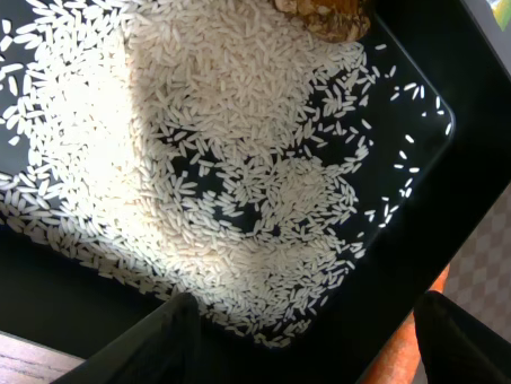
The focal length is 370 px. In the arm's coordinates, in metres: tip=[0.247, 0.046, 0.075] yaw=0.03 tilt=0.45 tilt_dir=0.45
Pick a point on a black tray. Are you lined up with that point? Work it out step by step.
Black tray: pixel (475, 147)
Going straight down, the gripper lands at: (233, 209)
Offset right in the picture ≈ 0.130 m
Offset up in the picture ≈ 0.023 m
Picture right, in the arm's axes = (cos(yaw), sin(yaw)) = (cos(0.03), sin(0.03)) = (1.000, 0.030)
Picture up, in the arm's axes = (-sin(yaw), cos(yaw)) = (-0.030, 1.000)
Move = offset right × picture right + offset up × picture up = 0.130 × (1.000, 0.030) + 0.023 × (-0.030, 1.000) = (0.129, 0.027) m
New position = tip + move = (0.247, 0.046) + (0.129, 0.027) = (0.376, 0.073) m
Distance to move = √(0.129² + 0.027²) = 0.132 m
Lined up (within 0.02 m)? 0.132 ≥ 0.02, so no
